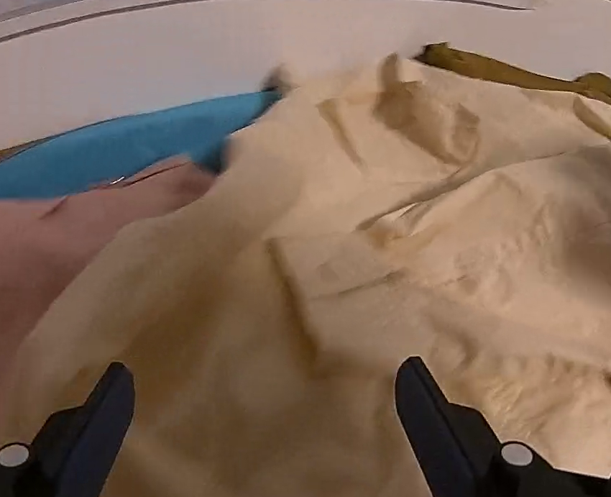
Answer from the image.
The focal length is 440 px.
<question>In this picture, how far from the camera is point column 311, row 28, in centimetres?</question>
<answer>The depth is 33.1 cm.</answer>
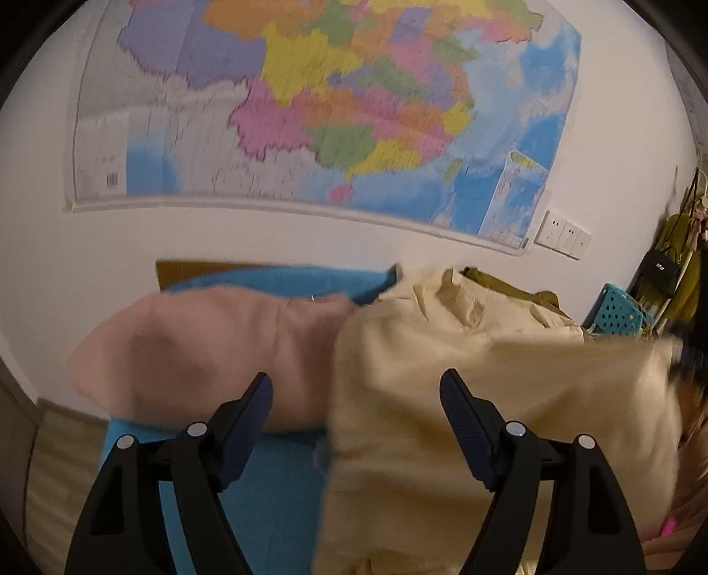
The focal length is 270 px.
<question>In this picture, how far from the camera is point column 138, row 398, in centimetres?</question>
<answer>The depth is 20.1 cm.</answer>
